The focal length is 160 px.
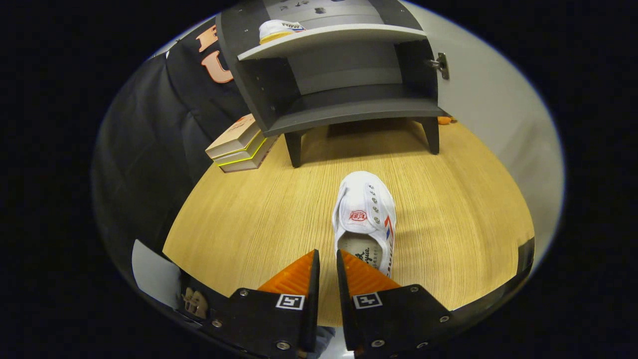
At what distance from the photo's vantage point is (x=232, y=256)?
0.835ft

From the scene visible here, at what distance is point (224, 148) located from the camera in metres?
0.411

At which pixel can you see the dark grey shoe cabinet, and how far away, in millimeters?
(349, 107), 278 millimeters

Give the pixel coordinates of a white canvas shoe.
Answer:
(366, 214)

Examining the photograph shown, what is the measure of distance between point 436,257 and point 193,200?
701 mm

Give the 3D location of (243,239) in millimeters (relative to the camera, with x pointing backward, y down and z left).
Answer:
(-279, 121, 156)

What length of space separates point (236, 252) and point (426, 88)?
0.575 metres

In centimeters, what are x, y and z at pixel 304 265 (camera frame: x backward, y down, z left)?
(-11.7, 7.4, 1.5)

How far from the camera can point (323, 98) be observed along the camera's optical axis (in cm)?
37.4

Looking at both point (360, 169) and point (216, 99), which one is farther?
point (216, 99)

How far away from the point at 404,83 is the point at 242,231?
65.2 centimetres

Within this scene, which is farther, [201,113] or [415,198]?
[201,113]

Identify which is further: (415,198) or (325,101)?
(325,101)

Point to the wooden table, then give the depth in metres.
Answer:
(249, 219), 0.313 metres

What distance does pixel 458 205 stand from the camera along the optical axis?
0.200 meters

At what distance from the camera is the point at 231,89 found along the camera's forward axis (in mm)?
632

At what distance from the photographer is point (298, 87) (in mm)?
446

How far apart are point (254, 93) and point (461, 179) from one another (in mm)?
435

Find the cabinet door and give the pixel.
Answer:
(488,114)

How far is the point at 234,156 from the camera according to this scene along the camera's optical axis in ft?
1.405

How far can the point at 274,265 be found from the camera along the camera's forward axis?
0.739ft
